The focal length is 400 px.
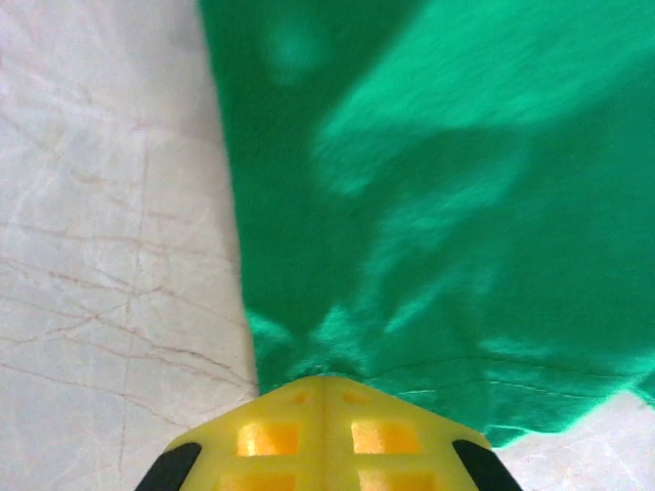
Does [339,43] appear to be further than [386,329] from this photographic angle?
No

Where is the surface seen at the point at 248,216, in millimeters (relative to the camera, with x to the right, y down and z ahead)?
(-14, -6, 78)

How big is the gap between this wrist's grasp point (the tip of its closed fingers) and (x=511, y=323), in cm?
4.7

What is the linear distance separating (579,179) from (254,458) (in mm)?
80

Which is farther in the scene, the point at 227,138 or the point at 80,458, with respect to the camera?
the point at 80,458

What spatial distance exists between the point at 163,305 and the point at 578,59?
3.60 inches

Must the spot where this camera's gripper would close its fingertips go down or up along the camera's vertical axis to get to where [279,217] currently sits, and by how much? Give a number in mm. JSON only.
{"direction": "up", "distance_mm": 41}

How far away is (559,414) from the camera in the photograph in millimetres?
102

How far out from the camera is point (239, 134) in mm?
70

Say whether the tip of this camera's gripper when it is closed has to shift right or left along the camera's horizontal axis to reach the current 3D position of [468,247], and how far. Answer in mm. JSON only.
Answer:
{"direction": "right", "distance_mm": 30}

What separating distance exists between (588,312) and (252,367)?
8.0cm

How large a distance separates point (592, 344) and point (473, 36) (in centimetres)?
7.6

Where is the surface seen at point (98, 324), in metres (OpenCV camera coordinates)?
(-0.048, 0.017, 0.085)

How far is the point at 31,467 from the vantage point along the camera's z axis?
10.3 cm

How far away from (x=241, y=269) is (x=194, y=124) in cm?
3.0

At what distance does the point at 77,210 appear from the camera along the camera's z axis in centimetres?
7.4

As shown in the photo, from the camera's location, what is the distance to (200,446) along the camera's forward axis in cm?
6.2

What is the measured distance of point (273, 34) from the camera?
6.3cm

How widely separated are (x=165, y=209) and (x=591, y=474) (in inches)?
6.27

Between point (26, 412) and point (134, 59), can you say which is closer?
point (134, 59)

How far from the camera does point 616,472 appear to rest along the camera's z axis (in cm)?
13.6

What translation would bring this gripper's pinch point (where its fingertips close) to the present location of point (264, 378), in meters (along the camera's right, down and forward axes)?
(-0.015, -0.003, 0.004)

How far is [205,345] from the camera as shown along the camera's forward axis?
0.091 m

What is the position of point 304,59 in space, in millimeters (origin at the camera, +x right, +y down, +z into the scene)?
(-3, -30, 64)

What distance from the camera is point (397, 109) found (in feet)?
0.231
